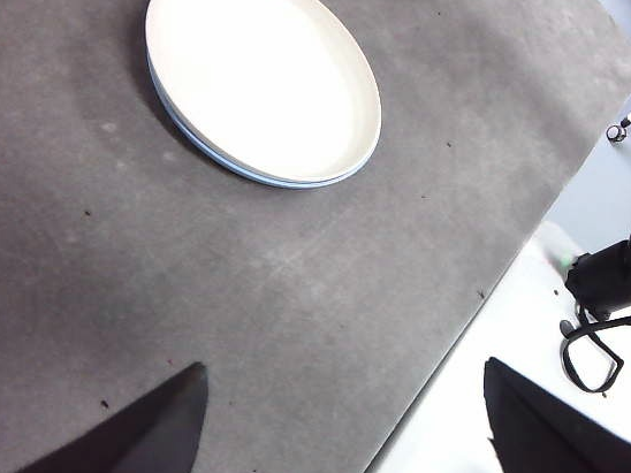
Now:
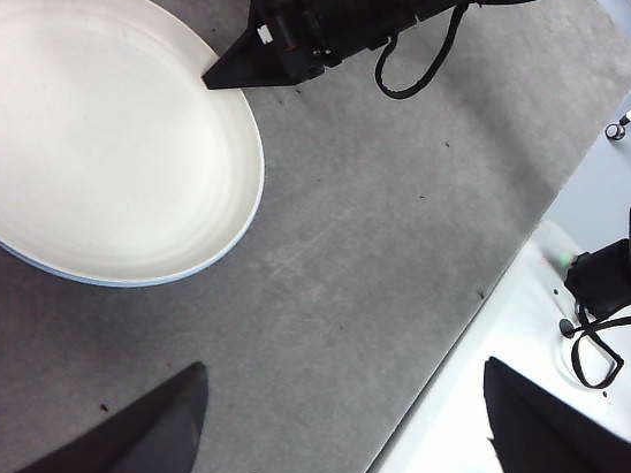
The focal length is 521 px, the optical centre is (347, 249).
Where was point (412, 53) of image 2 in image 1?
[415, 52]
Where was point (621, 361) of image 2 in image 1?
[621, 362]
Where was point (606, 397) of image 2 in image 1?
[606, 398]
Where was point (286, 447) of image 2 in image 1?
[285, 445]
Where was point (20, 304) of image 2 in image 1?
[21, 300]
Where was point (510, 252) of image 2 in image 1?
[511, 252]
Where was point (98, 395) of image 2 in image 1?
[98, 391]
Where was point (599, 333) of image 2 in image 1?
[599, 333]
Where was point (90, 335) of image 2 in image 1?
[91, 332]
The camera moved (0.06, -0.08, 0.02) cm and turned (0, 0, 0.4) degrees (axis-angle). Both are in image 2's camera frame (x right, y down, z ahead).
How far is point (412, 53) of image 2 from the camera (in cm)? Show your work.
Same point in image 1: (415, 52)
Lens distortion: small
Without the rotation = (415, 52) rotated by (0, 0, -0.4) degrees = (414, 52)
Parallax in x = 414 - 412 = 2 px, too small to triangulate
Estimated depth ≈ 56.8 cm
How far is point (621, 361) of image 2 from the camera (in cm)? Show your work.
Same point in image 1: (621, 362)
Lens distortion: small
Without the rotation = (621, 362) rotated by (0, 0, -0.4) degrees = (622, 360)
Parallax in x = 622 - 621 = 1 px, too small to triangulate
Estimated depth ≈ 52.5 cm
